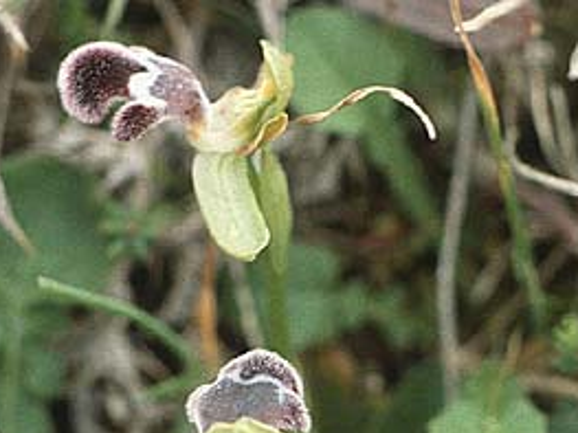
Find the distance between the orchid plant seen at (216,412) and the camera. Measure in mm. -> 228 mm
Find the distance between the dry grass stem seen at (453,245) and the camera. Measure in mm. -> 303 mm
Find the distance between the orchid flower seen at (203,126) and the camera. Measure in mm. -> 243 mm
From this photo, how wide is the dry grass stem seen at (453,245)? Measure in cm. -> 0.2 cm
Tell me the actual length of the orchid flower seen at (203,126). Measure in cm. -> 3.8 cm
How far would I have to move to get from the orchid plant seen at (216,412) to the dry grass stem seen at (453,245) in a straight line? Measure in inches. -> 3.3 in
